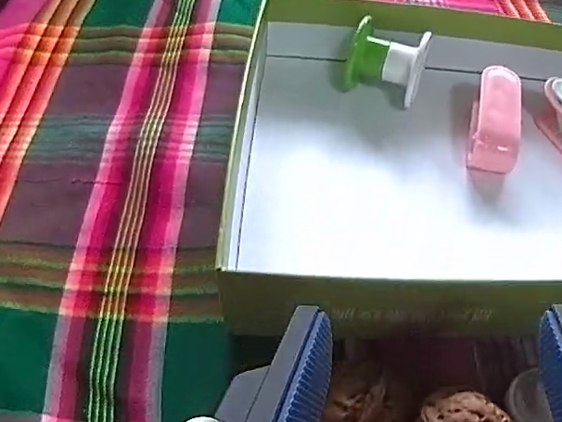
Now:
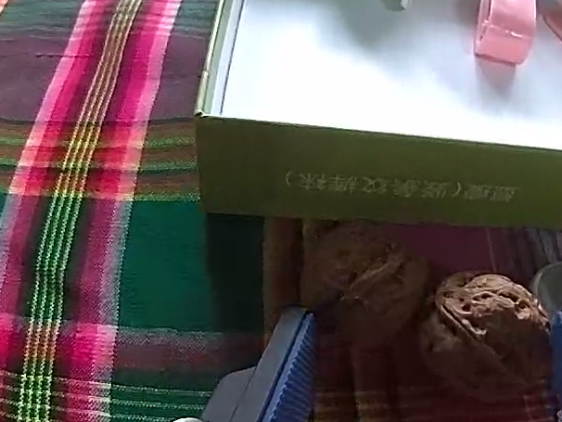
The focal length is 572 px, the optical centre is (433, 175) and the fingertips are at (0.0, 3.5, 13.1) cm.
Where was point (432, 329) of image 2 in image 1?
out of view
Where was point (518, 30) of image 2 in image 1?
[505, 144]
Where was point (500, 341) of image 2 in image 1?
out of view
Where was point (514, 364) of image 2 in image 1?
out of view
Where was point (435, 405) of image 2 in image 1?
out of view
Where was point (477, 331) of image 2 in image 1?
out of view
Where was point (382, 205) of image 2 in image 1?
[377, 326]
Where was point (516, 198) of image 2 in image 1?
[494, 316]
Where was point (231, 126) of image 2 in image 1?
[246, 278]
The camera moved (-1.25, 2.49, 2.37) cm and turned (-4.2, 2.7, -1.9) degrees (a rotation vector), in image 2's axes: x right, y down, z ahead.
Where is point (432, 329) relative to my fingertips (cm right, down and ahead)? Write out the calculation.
In image 1: out of view, so can't triangulate
Depth ≈ 12.0 cm
Right of the camera = (x - centre x) * depth / focal length = (432 - 433) * 12.0 / 572 = 0.0 cm
Down from the camera = (y - centre y) * depth / focal length = (329 - 175) * 12.0 / 572 = 3.2 cm
From the fingertips = (right, down, depth) - fingertips = (0.0, 3.2, 12.0) - (0.0, 3.5, 13.1) = (0.0, -0.3, -1.1) cm
If I closed now, would that point be between the fingertips? yes
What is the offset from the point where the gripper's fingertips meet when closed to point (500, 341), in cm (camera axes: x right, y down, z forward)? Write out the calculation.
In image 1: out of view, so can't triangulate
Depth ≈ 11.7 cm
Right of the camera = (x - centre x) * depth / focal length = (500 - 433) * 11.7 / 572 = 1.4 cm
Down from the camera = (y - centre y) * depth / focal length = (341 - 175) * 11.7 / 572 = 3.4 cm
From the fingertips = (right, down, depth) - fingertips = (1.4, 3.4, 11.7) - (0.0, 3.5, 13.1) = (1.4, -0.1, -1.4) cm
If I closed now, would that point be between the fingertips? yes
